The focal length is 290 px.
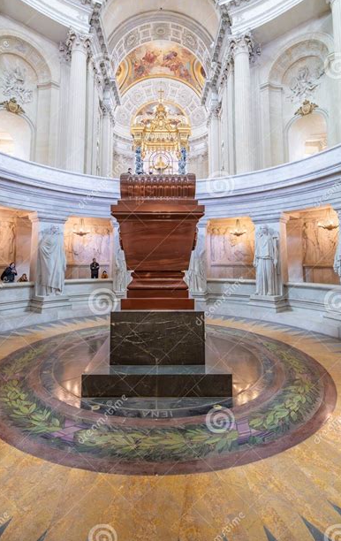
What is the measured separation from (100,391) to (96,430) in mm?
633

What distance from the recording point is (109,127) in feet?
62.1

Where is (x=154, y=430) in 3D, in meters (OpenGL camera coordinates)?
(-0.16, -1.49, -2.80)

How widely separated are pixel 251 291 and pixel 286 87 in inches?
412

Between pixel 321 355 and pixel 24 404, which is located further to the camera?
pixel 321 355

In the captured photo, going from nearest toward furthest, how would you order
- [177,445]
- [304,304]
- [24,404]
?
[177,445], [24,404], [304,304]

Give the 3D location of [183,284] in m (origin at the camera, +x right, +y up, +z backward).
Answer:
(0.17, -0.17, -3.88)

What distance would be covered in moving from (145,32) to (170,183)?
2264cm

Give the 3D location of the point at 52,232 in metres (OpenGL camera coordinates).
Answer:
(-3.65, 1.21, -8.67)

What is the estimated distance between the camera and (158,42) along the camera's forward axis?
21.1 metres

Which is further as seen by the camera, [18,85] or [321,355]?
[18,85]

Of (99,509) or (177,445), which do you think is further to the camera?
(177,445)

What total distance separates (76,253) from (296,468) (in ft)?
32.8

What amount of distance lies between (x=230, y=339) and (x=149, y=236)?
3.40 metres

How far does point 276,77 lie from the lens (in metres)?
13.3

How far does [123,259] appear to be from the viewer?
33.8 feet

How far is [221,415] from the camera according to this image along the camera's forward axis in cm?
308

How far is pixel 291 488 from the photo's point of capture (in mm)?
2158

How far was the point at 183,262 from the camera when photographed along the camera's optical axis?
3810mm

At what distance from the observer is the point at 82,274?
1118 cm

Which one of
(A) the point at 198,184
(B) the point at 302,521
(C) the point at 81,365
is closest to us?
(B) the point at 302,521

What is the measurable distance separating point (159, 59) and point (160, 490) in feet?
92.9

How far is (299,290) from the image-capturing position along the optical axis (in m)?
8.73
